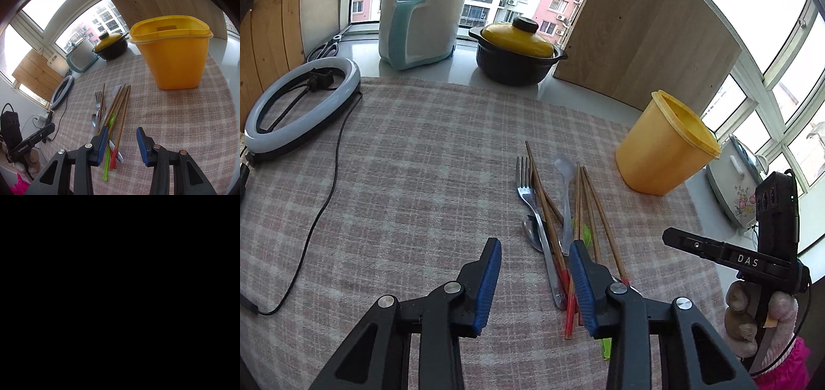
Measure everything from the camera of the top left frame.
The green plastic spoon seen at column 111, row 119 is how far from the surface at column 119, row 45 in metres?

0.306

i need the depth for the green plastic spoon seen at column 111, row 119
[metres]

0.226

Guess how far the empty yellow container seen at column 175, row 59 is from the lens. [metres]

0.110

